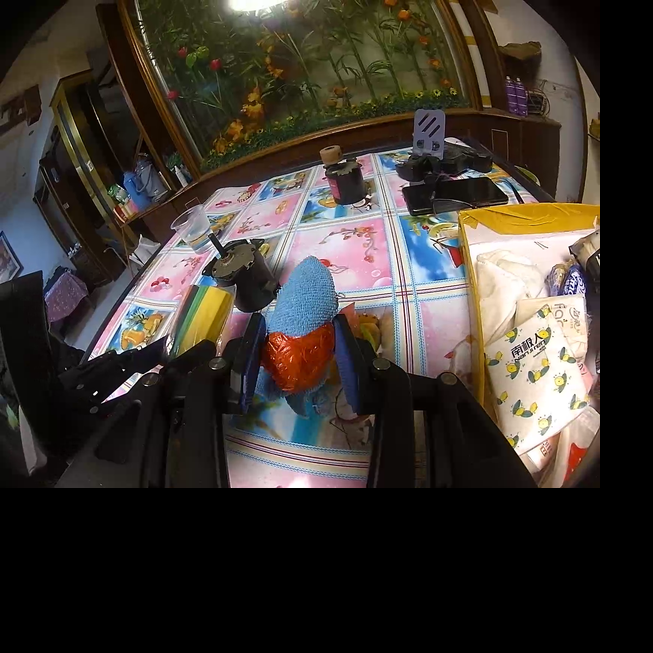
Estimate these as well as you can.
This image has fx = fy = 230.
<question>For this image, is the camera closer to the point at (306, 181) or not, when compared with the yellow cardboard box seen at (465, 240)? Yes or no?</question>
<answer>No</answer>
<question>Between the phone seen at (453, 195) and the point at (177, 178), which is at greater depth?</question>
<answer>point at (177, 178)</answer>
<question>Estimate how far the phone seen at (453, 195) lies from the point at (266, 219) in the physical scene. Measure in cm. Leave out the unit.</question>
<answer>32.6</answer>
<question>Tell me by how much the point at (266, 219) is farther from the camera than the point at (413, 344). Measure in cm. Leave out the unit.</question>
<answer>27.3</answer>
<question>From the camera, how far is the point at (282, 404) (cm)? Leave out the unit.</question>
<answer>16.0</answer>
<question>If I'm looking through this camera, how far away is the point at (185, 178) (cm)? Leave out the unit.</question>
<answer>145.6</answer>
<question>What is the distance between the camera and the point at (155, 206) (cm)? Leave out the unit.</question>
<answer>144.1</answer>
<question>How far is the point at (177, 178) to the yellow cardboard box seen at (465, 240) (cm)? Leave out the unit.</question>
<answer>176.1</answer>
